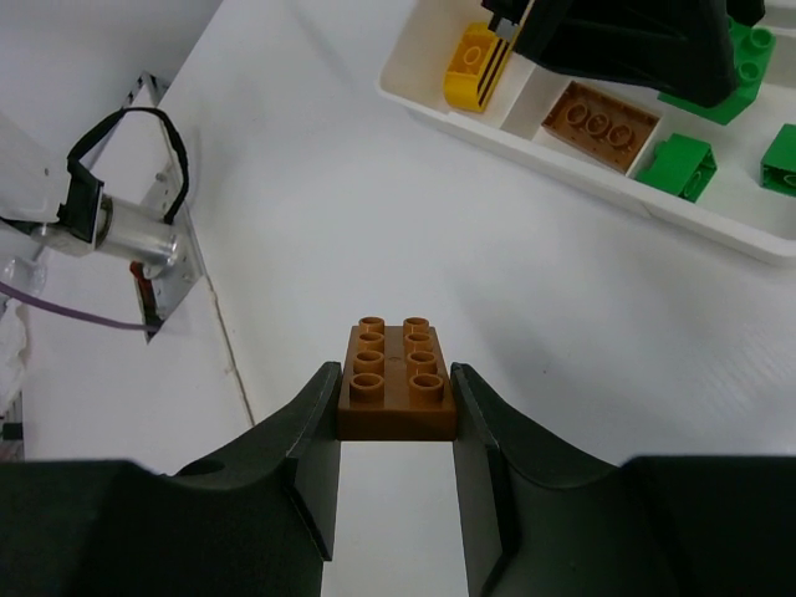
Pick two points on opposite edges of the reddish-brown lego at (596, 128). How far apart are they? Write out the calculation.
True span ≈ 3.5 cm
Edge pixels: (584, 151), (613, 98)
Span in pixels = √((613 - 584)² + (151 - 98)²) = 60 px
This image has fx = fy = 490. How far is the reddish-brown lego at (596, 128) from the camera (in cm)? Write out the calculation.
Depth = focal length · true span / span in pixels = 490 · 3.5 / 60 = 28.6 cm
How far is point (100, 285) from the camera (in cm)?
70.0
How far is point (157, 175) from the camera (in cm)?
63.6
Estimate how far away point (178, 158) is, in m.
0.572
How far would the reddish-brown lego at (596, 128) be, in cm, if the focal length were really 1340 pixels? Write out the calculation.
Depth = focal length · true span / span in pixels = 1340 · 3.5 / 60 = 78.2 cm
